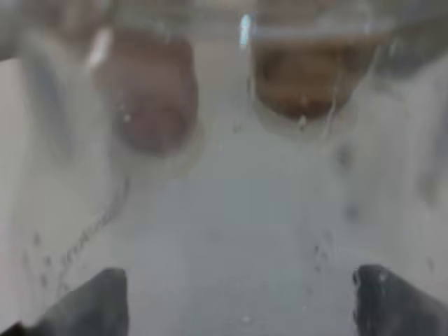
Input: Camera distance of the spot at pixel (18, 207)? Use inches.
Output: About 7.1 inches
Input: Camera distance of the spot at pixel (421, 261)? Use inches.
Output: About 6.4 inches
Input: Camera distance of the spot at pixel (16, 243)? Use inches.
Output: About 6.6 inches
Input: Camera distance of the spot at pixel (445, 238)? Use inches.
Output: About 6.7 inches
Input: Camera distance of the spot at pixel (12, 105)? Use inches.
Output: About 9.2 inches
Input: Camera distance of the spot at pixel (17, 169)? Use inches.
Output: About 7.8 inches
